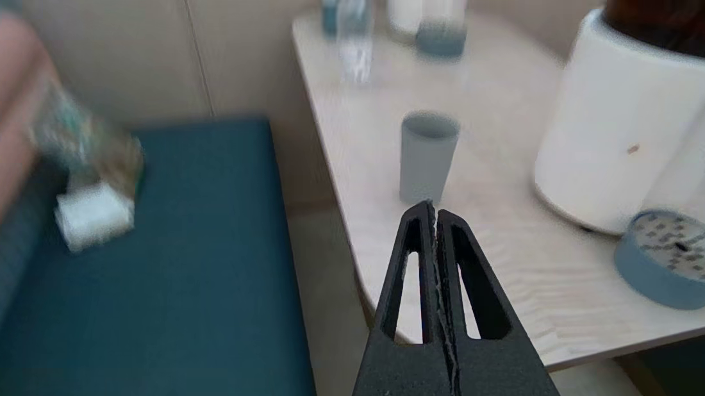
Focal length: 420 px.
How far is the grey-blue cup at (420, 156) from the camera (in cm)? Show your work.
Actual span ≈ 6.7 cm
Endpoints: (400, 156), (452, 158)
Span in pixels = √((452 - 400)² + (158 - 156)²) = 52 px
Distance = focal length × actual span / span in pixels = 420 × 6.7 / 52 = 54.1 cm
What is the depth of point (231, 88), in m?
1.29
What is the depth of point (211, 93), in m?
1.28
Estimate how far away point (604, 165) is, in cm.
50.6
